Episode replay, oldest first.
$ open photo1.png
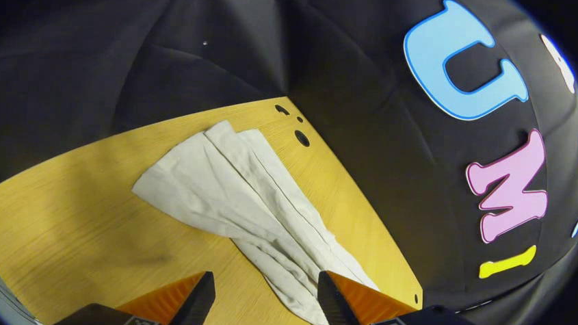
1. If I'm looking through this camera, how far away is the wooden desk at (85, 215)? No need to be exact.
Looks like 12 centimeters.
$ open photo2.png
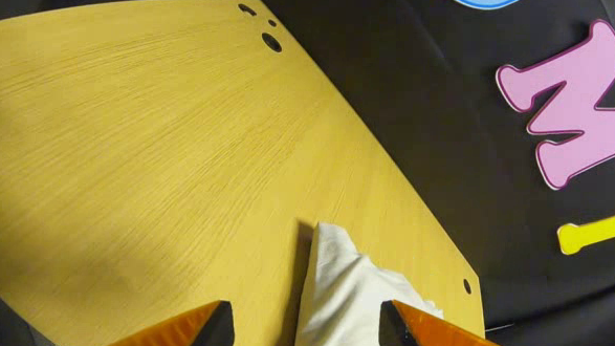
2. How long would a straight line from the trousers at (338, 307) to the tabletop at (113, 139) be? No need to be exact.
Around 27 centimeters.
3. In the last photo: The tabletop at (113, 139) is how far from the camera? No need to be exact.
It's roughly 27 centimeters from the lens.
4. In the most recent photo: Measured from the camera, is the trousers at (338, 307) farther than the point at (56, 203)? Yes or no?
Yes.
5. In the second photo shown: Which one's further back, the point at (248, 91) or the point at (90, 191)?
The point at (248, 91) is further away.
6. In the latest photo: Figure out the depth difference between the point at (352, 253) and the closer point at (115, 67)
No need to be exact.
7 centimeters behind.
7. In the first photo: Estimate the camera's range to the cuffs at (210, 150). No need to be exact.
That's 27 centimeters.
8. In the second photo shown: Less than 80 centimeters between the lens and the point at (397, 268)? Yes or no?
Yes.
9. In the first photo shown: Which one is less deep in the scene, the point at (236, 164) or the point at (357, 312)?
Should be the point at (357, 312).
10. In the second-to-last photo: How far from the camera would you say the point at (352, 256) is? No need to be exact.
40 centimeters or so.
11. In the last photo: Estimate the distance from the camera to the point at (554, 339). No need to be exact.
Close to 78 centimeters.
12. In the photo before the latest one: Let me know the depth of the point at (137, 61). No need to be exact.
Around 41 centimeters.
